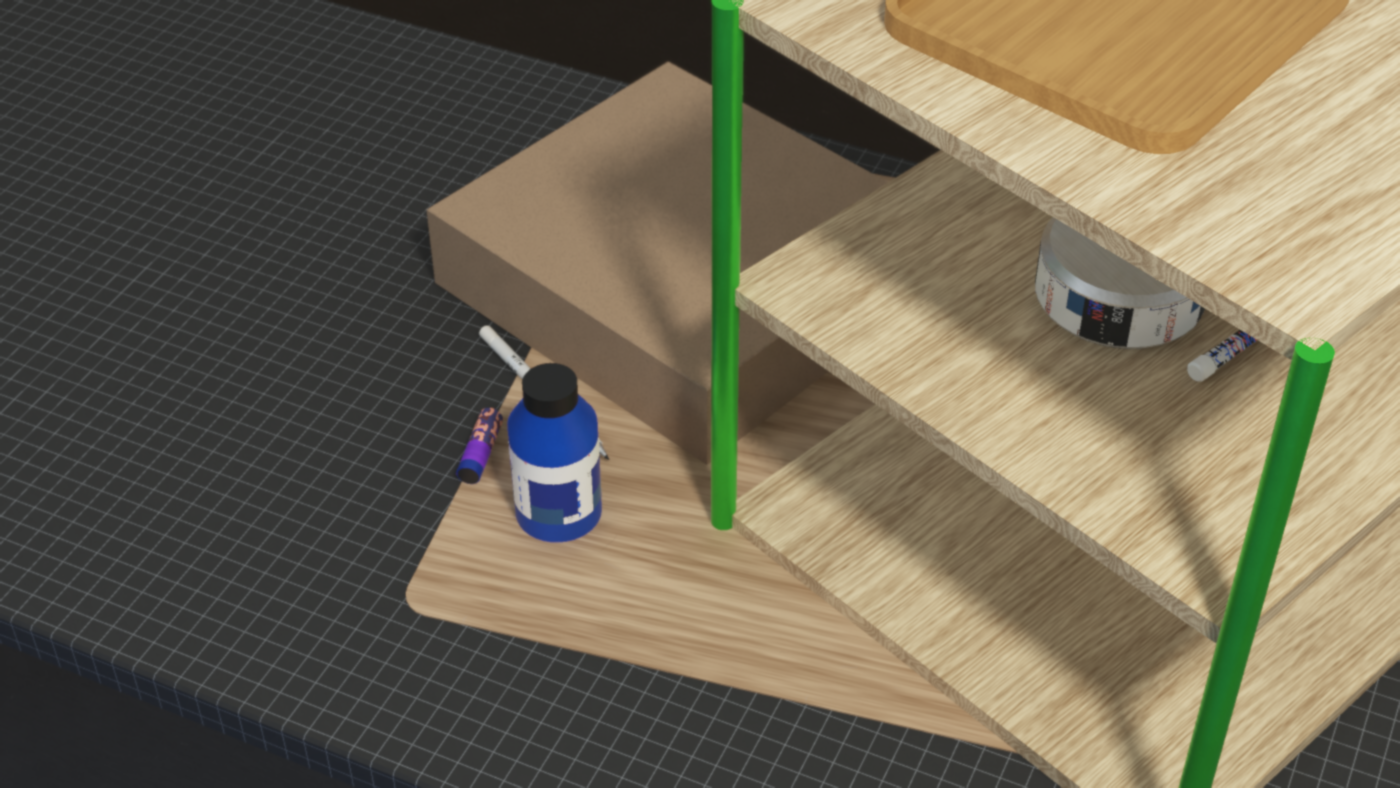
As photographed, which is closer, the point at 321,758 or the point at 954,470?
the point at 321,758

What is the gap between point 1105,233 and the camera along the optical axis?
83.5 centimetres

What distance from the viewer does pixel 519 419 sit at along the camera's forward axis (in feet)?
3.72

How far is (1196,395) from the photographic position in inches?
39.55

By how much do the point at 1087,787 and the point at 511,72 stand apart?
0.71m

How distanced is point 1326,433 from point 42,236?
2.730ft

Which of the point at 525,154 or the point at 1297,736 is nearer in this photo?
the point at 1297,736

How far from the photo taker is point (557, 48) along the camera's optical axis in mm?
3138

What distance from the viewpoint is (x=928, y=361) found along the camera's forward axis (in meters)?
1.02

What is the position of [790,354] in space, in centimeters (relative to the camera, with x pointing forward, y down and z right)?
(123.0, -2.3, 5.3)

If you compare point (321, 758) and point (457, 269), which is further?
point (457, 269)

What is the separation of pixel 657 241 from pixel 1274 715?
45.6 centimetres

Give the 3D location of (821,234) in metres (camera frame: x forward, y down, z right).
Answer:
(1.092, -0.083, 0.063)

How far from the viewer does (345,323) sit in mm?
1312

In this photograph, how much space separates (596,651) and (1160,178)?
426 mm

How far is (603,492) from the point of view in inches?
47.44

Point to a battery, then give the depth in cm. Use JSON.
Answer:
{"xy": [479, 446], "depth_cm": 121.2}

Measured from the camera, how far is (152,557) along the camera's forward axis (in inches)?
46.12

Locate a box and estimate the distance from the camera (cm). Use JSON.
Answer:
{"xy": [638, 250], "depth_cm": 126.6}
